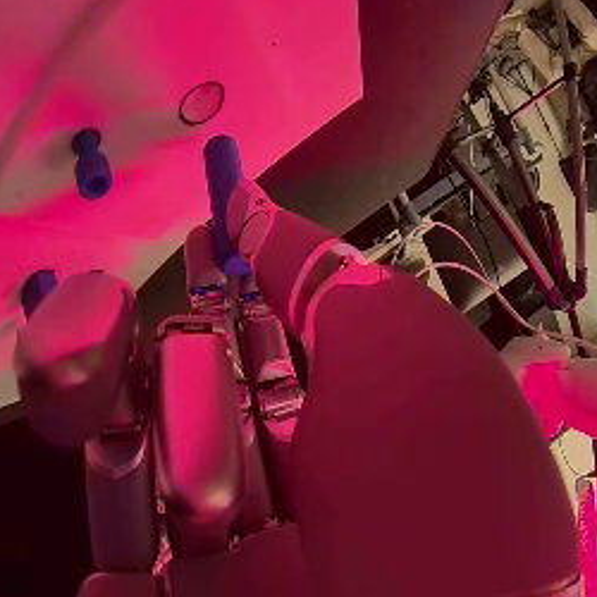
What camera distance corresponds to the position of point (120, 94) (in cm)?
10.2

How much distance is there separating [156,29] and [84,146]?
4.3cm

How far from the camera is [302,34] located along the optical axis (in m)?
0.138

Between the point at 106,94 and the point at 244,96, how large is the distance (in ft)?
0.240

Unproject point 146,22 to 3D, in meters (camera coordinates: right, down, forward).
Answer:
(-0.051, -0.073, 0.086)

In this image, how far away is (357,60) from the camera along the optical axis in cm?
18.1

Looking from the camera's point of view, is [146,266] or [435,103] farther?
[435,103]

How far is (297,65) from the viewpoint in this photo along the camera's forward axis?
15.6 centimetres

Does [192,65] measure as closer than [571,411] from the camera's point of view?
Yes

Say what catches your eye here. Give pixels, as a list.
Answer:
- small blue peg (220,182)

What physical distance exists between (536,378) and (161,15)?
0.498 meters

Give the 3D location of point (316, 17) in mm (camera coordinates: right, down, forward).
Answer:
(6, -107, 133)

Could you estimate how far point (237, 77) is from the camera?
0.452 feet

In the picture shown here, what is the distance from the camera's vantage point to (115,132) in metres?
0.115

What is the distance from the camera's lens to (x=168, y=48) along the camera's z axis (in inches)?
3.95

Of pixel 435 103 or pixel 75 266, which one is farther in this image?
pixel 435 103

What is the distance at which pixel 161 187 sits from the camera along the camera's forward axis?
0.171 m

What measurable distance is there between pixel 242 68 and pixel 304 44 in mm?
35
